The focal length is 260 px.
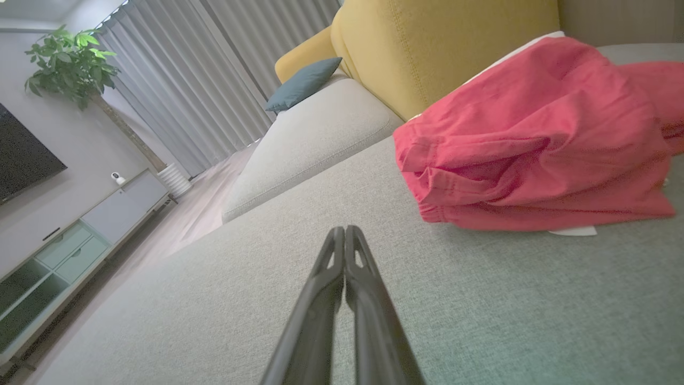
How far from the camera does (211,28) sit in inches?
121.76

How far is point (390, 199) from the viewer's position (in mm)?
272

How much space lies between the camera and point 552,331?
0.437 ft

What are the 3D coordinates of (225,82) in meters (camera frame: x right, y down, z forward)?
(-1.520, -1.719, 3.402)

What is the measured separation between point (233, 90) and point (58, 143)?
1.914 metres

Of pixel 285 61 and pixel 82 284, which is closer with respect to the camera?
pixel 82 284

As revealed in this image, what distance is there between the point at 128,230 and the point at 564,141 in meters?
3.008

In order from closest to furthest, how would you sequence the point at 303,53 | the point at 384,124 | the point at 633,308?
1. the point at 633,308
2. the point at 384,124
3. the point at 303,53

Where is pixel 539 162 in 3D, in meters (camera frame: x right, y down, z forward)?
(0.117, -0.031, 0.154)

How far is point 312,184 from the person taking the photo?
1.392 ft

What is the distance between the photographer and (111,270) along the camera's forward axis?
216.4cm

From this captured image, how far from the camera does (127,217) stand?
238.1 centimetres

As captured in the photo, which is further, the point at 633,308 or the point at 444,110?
the point at 444,110

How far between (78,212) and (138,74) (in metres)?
2.055

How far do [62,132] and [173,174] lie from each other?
104.7 centimetres

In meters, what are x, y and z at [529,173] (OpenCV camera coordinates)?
(0.114, -0.025, 0.158)

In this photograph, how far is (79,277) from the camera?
71.89 inches

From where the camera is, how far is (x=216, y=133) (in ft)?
12.200

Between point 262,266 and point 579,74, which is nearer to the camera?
point 579,74

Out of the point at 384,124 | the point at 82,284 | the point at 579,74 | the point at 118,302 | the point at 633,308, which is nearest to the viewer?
the point at 633,308

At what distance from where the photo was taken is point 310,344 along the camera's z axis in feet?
0.204

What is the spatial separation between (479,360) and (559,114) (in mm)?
149

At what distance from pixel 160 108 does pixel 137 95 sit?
0.992 feet
